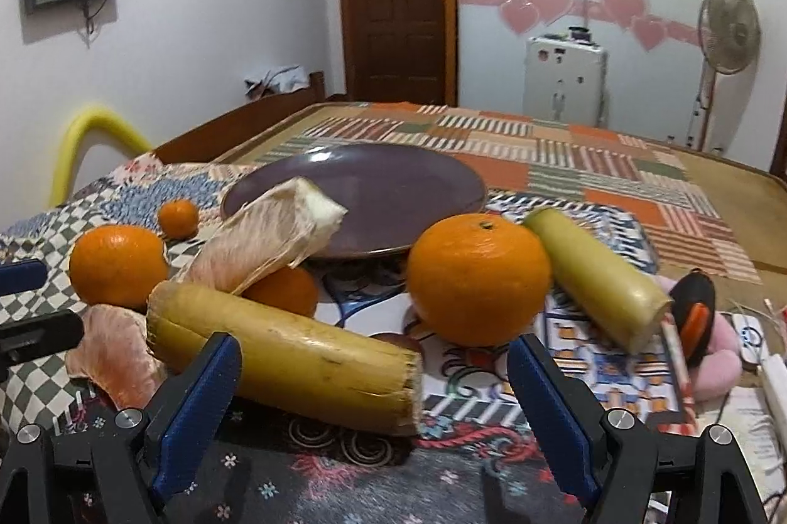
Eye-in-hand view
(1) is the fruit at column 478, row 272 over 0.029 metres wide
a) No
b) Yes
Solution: b
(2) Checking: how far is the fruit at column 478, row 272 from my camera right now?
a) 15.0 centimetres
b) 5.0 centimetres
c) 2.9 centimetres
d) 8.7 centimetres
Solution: a
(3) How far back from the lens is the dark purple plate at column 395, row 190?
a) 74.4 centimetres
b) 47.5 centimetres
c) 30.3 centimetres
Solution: c
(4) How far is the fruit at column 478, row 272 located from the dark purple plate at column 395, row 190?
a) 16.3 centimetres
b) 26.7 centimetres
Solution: a
